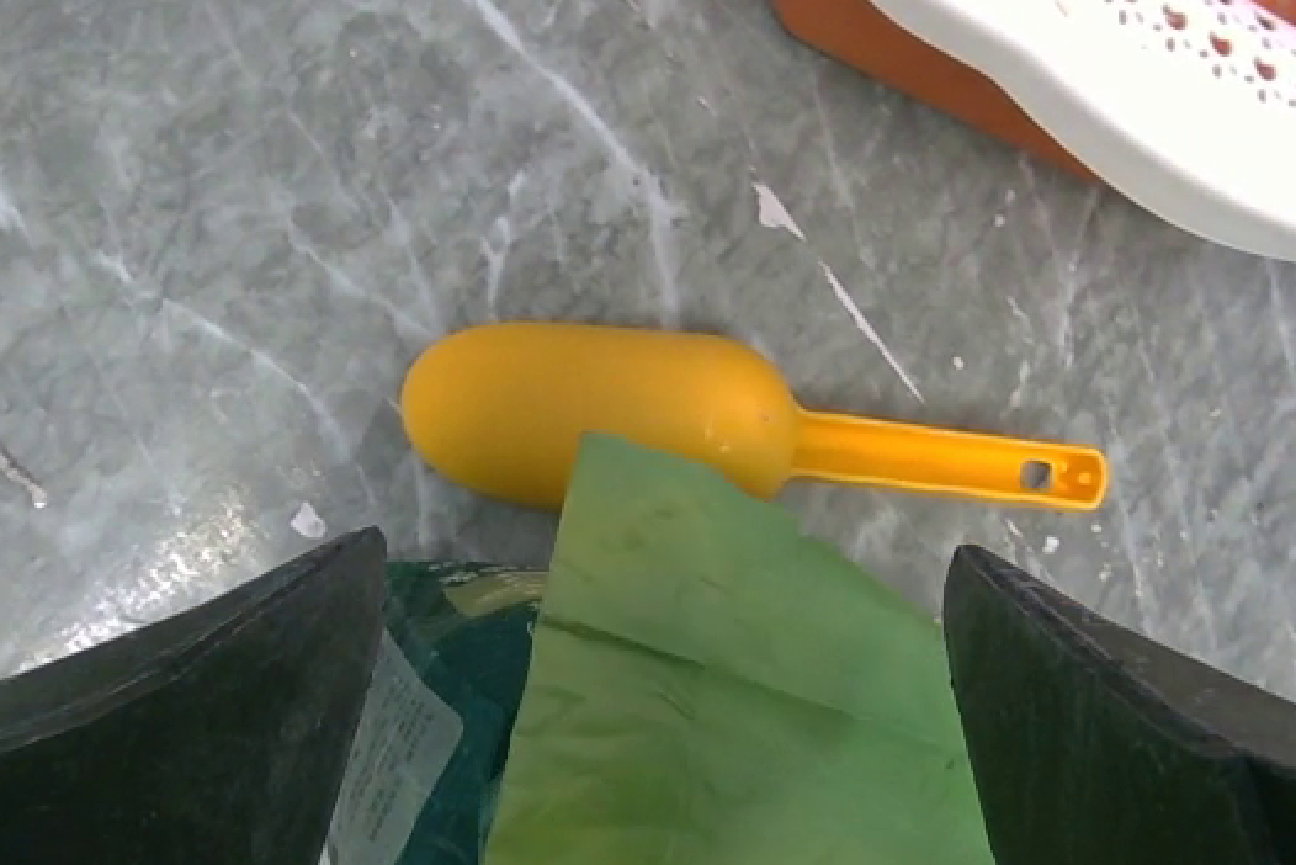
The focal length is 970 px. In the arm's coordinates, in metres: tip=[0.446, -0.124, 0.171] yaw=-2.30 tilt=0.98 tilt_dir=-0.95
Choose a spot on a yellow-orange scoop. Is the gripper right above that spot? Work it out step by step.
Yellow-orange scoop: pixel (498, 395)
Spot straight below the gripper: (650, 561)
Offset right in the picture ≈ -0.012 m
Offset up in the picture ≈ 0.040 m
Picture right, in the arm's axes = (cos(yaw), sin(yaw)) = (cos(-2.30), sin(-2.30)) = (-0.666, -0.746)
Picture up, in the arm's axes = (-sin(yaw), cos(yaw)) = (0.746, -0.666)
Move = offset right * picture right + offset up * picture up = -0.012 * (-0.666, -0.746) + 0.040 * (0.746, -0.666) = (0.038, -0.018) m
Goal = tip + move = (0.446, -0.124) + (0.038, -0.018) = (0.484, -0.142) m
Distance to move = sqrt(0.038^2 + (-0.018)^2) = 0.042 m
Lined up (within 0.02 m)? 0.042 >= 0.02, so no
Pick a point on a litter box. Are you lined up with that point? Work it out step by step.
Litter box: pixel (1282, 92)
Spot straight below the gripper: (650, 561)
Offset right in the picture ≈ 0.180 m
Offset up in the picture ≈ 0.120 m
Picture right, in the arm's axes = (cos(yaw), sin(yaw)) = (cos(-2.30), sin(-2.30)) = (-0.666, -0.746)
Picture up, in the arm's axes = (-sin(yaw), cos(yaw)) = (0.746, -0.666)
Move = offset right * picture right + offset up * picture up = 0.180 * (-0.666, -0.746) + 0.120 * (0.746, -0.666) = (-0.030, -0.214) m
Goal = tip + move = (0.446, -0.124) + (-0.030, -0.214) = (0.416, -0.338) m
Distance to move = sqrt((-0.030)^2 + (-0.214)^2) = 0.216 m
Lined up (within 0.02 m)? 0.216 >= 0.02, so no
